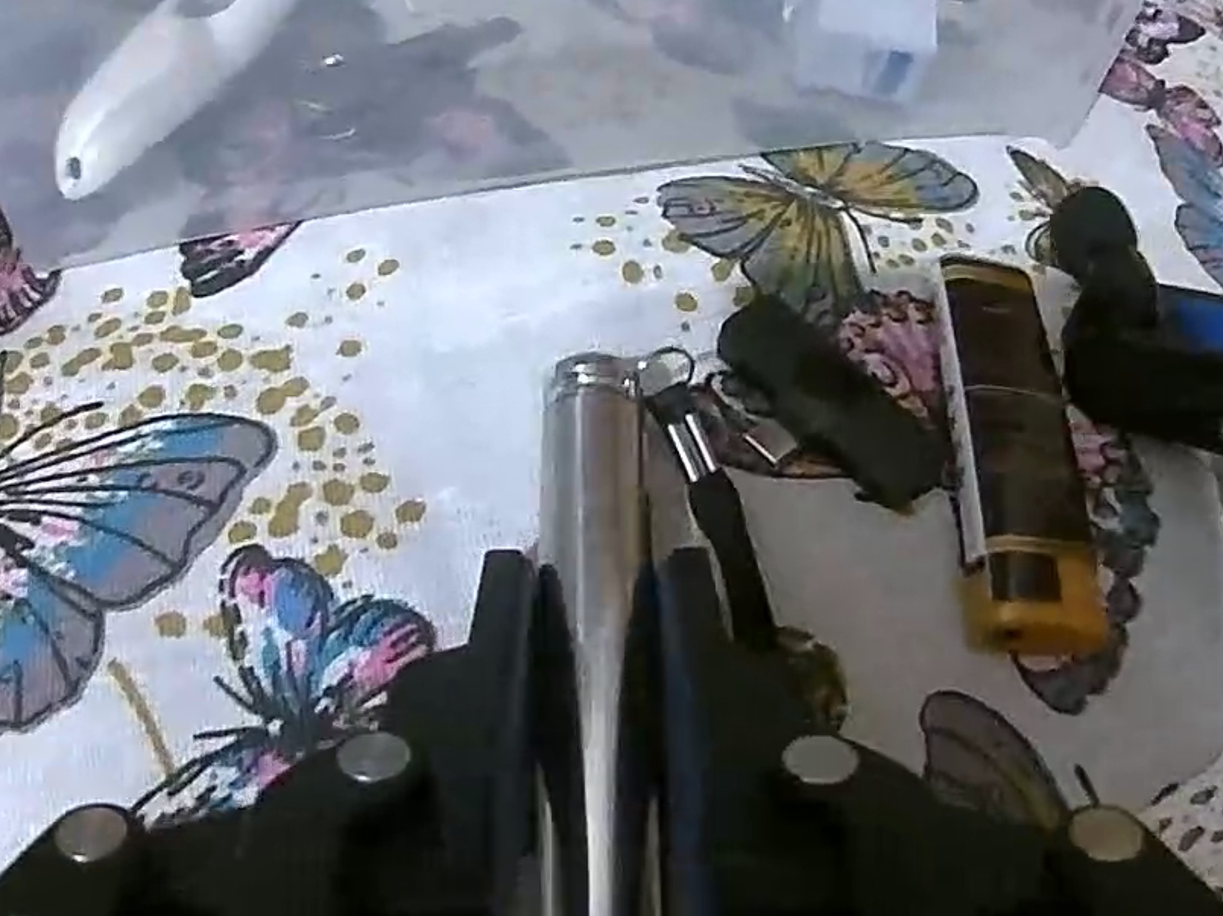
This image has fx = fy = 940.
1. I'm trying to figure out the layout here. Is the silver metal cylinder on the left or the right of the white charger plug in the photo?
Left
2. Moving the silver metal cylinder horizontally to reach the brown-gold lighter: right or left?
Right
3. Keeping the black clip where it is, which way must the silver metal cylinder be moved to reach it, right or left?
Right
4. If someone slid the silver metal cylinder over to the white charger plug, would it travel up or down in the frame?
Up
